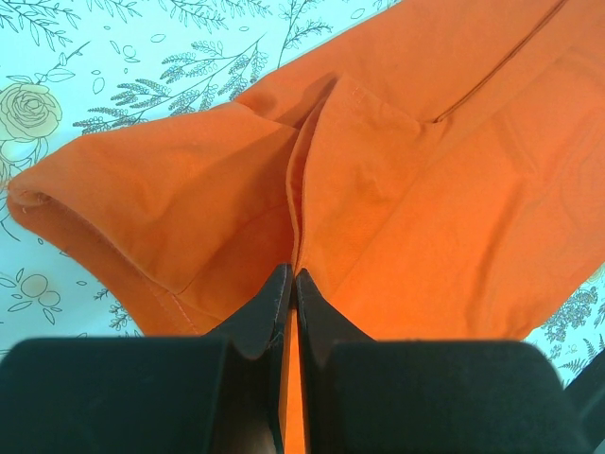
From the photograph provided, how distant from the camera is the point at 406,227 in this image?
0.268 m

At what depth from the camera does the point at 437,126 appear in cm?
24.9

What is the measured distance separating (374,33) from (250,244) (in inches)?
6.04

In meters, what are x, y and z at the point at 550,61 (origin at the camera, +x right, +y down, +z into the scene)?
(0.200, -0.131, 0.286)

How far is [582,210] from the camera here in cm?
34.5

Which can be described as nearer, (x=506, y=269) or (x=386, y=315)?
(x=386, y=315)

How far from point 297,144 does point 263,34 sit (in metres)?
0.066

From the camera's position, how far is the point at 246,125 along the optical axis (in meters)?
0.196

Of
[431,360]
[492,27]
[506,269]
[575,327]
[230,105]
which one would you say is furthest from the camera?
[575,327]

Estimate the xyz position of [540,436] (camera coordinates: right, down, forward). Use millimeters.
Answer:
(19, 16, 28)

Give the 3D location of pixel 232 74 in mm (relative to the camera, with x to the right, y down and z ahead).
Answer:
(-36, -88, 209)

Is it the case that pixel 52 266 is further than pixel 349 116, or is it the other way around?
pixel 349 116

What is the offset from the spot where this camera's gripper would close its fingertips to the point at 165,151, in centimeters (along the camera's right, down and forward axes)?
(-6.3, -5.7, 3.3)

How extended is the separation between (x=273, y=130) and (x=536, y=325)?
304 mm

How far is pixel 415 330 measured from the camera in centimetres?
28.6

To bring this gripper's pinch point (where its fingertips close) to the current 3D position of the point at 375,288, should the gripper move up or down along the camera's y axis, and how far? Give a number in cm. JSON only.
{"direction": "down", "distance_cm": 2.3}

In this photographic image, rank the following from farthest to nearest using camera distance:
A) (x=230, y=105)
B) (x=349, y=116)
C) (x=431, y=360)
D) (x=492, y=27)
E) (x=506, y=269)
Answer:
(x=506, y=269)
(x=492, y=27)
(x=349, y=116)
(x=230, y=105)
(x=431, y=360)

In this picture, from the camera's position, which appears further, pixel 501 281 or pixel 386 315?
pixel 501 281

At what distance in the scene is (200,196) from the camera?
0.651ft

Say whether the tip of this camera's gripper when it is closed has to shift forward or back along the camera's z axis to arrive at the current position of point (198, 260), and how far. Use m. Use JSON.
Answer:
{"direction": "forward", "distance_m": 0.056}

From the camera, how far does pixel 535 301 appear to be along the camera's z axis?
33.8cm

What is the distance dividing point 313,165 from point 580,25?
0.269 m

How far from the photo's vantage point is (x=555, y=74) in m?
0.297

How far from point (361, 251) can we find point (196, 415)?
0.729 feet

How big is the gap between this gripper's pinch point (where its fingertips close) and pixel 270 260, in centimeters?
7.3

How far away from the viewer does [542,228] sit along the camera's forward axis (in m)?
0.326

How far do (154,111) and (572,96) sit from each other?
33.5 centimetres
